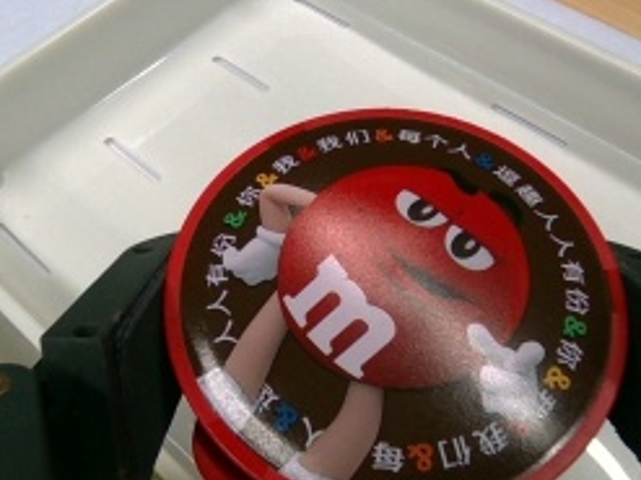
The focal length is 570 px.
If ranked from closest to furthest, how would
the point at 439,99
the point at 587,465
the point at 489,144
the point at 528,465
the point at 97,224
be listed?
the point at 528,465 < the point at 489,144 < the point at 587,465 < the point at 97,224 < the point at 439,99

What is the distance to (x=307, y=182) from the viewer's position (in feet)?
0.311

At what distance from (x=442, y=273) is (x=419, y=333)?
11mm

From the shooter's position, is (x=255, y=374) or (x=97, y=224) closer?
(x=255, y=374)

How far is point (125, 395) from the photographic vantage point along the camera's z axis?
73 mm

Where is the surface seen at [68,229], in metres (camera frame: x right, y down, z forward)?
(-0.097, -0.004, 0.219)

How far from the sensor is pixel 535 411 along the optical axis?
0.248ft

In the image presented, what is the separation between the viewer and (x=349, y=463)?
0.237 ft

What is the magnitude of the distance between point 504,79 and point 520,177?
0.533 feet

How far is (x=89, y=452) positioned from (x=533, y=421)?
0.059 m

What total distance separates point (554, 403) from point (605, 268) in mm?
24

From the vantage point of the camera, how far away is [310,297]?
0.084m

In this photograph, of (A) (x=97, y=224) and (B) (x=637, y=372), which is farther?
(A) (x=97, y=224)

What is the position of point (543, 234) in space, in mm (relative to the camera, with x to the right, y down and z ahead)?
(36, -1, 89)

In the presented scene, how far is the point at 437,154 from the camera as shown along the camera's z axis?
0.318 ft

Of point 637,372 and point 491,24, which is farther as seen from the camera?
point 491,24

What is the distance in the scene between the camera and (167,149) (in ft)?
0.777

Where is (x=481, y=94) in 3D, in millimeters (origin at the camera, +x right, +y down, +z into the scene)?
(70, -63, 245)

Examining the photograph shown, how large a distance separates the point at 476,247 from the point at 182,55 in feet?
0.708

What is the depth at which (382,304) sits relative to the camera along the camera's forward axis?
83 mm

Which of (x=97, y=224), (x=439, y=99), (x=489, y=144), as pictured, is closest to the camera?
(x=489, y=144)

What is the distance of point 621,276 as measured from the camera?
0.087m
